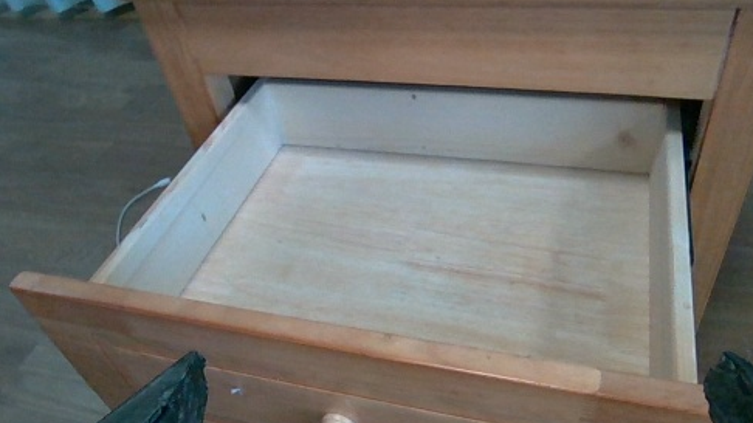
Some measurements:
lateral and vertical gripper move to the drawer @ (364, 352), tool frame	2.3 centimeters left, 12.0 centimeters down.
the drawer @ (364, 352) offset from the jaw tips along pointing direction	14.0 centimeters.
